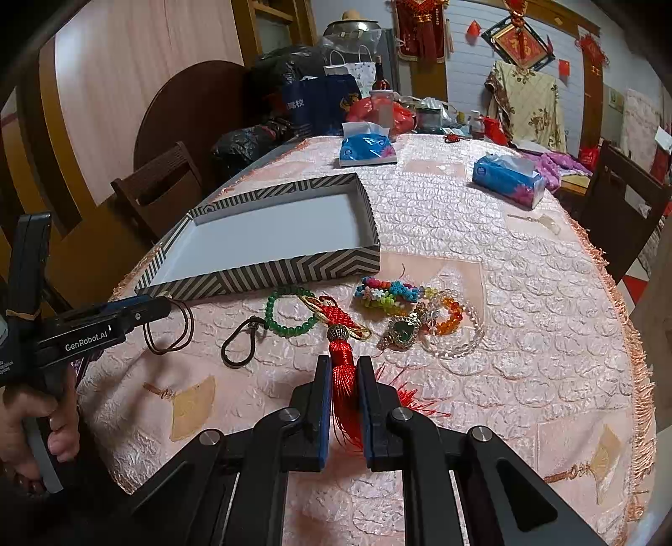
[INFO] closer one (the spot at (213,143), the spot at (524,132)): spot at (213,143)
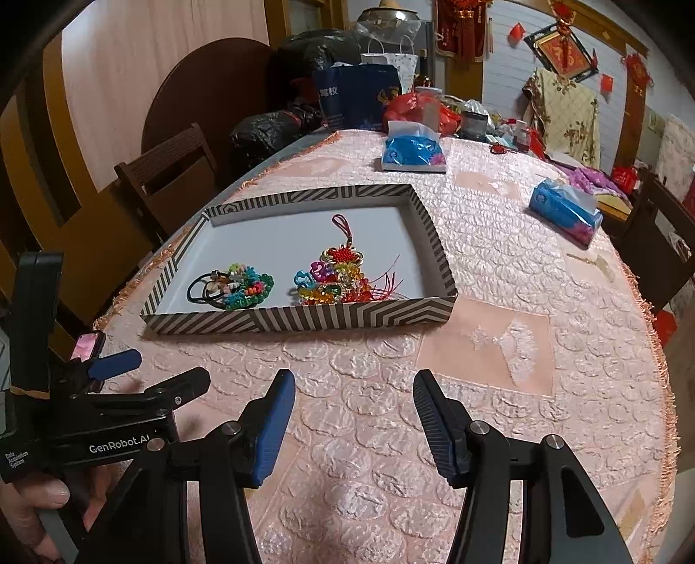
[INFO] closer one (the spot at (191,458), the spot at (425,516)): spot at (191,458)
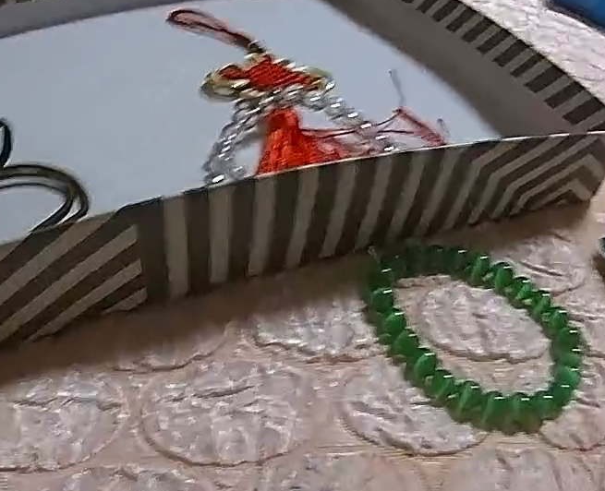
[INFO] closer one (the spot at (535,1), the spot at (38,167)): spot at (38,167)
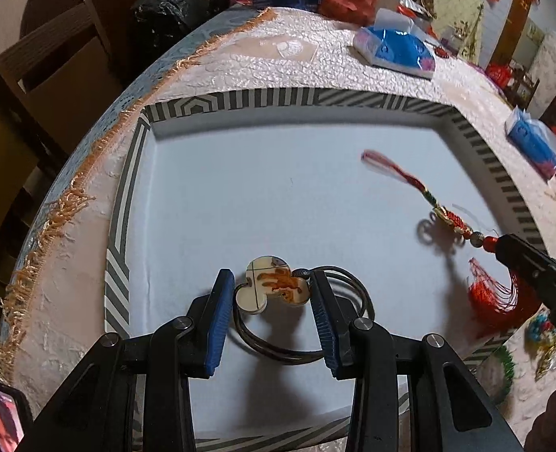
[INFO] closer one (the spot at (297,88), the spot at (463,272)): spot at (463,272)
